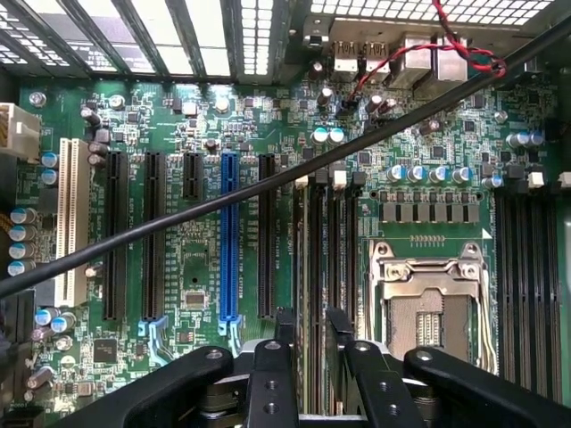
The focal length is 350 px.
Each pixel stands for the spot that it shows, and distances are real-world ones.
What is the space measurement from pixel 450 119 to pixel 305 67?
0.094 meters

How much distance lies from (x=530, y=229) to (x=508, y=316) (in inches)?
2.14

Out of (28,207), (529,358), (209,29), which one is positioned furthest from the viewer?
(529,358)

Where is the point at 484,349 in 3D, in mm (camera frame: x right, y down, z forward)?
(119, 78, 206)

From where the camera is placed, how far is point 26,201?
188mm

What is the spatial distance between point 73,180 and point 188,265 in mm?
73

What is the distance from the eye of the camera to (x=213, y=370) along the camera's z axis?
0.094 metres

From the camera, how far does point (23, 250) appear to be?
0.180m

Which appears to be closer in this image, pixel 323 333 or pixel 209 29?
pixel 209 29

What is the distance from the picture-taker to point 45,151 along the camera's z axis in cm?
19.0

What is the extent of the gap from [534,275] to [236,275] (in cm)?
17.9

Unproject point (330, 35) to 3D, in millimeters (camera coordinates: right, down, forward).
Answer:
(24, -97, 185)

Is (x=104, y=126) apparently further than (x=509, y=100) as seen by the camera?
No

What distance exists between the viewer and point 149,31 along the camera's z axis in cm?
15.3

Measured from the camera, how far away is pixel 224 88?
202 mm

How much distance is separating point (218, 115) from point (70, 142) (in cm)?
7.8

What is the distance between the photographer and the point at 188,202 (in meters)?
0.197

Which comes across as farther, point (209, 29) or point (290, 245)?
point (290, 245)

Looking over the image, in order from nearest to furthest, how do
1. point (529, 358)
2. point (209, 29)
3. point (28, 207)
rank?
point (209, 29) → point (28, 207) → point (529, 358)

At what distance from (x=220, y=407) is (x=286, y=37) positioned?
0.489 feet

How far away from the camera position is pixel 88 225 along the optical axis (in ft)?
0.623

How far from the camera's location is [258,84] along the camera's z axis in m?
0.204

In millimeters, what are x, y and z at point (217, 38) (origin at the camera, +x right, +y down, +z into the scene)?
(-31, -82, 159)
